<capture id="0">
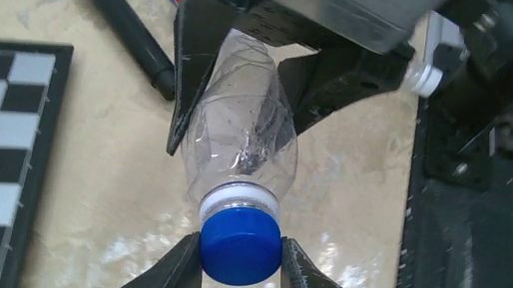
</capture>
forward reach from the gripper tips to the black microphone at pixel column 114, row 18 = 319 millimeters
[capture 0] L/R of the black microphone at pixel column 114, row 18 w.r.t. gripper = Left
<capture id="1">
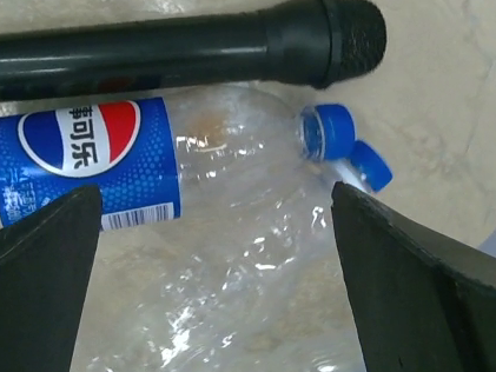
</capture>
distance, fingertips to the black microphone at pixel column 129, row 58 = 91 millimeters
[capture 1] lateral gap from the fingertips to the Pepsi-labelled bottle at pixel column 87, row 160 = Left by 55 millimeters
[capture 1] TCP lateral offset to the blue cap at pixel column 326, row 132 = Right by 56 millimeters
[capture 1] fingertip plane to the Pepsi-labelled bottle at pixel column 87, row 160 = 37 millimeters
